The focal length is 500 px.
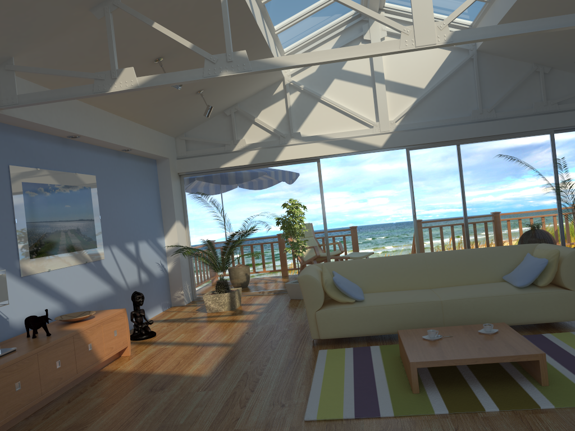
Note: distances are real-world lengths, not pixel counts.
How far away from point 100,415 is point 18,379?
0.57 m

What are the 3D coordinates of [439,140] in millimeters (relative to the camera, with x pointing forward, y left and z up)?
(7189, -2193, 1082)

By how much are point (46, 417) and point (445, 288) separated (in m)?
3.46

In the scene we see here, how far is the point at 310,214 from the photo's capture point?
298 inches

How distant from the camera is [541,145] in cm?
709

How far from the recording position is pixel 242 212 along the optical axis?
25.2 ft

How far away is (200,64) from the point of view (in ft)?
18.3

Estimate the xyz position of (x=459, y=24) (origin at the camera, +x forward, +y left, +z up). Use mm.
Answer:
(7137, -2459, 2740)

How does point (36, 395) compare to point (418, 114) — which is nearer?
point (36, 395)

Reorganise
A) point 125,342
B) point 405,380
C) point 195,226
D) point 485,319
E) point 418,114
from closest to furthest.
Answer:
point 405,380
point 485,319
point 125,342
point 418,114
point 195,226

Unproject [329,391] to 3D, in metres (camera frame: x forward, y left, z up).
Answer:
(3.26, -0.27, -1.16)

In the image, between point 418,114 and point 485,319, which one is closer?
point 485,319

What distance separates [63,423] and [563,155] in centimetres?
700

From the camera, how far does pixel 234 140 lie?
7.60 m

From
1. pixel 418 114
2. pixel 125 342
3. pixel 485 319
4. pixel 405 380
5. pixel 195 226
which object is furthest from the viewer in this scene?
pixel 195 226

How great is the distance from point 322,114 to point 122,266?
11.9 feet

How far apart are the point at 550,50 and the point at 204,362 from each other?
5.81 meters

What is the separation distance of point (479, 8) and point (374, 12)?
12.7ft

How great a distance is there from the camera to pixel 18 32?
11.6 feet

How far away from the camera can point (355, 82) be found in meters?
7.42

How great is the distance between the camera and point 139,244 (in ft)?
21.4

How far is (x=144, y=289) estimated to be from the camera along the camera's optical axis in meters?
6.52

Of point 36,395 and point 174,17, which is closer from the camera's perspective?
point 36,395
